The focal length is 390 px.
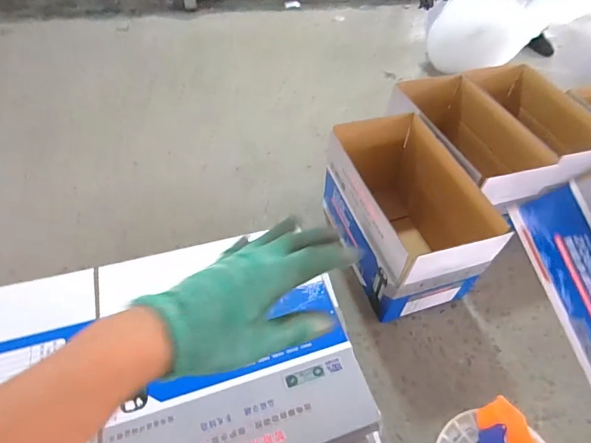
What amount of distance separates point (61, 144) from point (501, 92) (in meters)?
1.44

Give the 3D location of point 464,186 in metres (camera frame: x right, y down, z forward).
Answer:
(0.369, -0.077, 0.838)

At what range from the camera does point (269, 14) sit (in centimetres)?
173.9

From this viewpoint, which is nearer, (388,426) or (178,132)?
(388,426)

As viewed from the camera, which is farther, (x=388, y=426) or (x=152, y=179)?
(x=152, y=179)

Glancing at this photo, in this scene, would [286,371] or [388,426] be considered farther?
[388,426]

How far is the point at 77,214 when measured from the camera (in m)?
1.05

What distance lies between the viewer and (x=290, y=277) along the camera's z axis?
0.29 m

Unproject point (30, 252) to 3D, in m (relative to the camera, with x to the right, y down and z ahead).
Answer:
(-0.636, 0.076, 0.956)

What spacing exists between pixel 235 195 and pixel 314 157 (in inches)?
11.54

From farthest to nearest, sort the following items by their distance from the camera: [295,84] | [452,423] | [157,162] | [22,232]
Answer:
[295,84] > [157,162] > [22,232] > [452,423]

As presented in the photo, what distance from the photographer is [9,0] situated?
5.602 feet

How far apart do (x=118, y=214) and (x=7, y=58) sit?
3.382 feet

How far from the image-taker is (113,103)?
142.4 centimetres

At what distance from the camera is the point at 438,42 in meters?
1.54

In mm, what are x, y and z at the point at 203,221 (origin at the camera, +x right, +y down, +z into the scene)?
(-256, -1, 1098)

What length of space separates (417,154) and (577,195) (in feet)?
1.85

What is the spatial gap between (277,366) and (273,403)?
0.06m

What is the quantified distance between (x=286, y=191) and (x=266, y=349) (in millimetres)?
913

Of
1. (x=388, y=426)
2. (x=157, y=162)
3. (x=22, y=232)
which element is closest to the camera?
(x=388, y=426)

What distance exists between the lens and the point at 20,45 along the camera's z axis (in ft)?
5.30

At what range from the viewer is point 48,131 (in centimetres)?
132.1

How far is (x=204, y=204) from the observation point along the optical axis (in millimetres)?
1136
